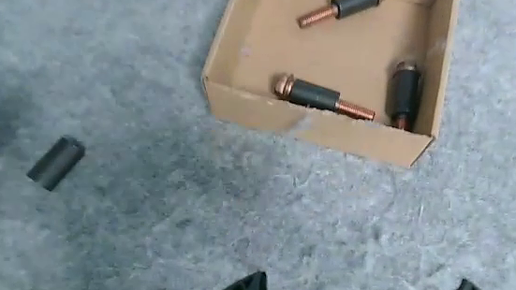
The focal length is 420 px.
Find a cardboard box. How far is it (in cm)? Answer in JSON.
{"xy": [349, 55], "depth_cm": 33.0}
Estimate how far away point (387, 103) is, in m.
0.319
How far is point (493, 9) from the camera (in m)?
0.356
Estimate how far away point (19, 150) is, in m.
0.290
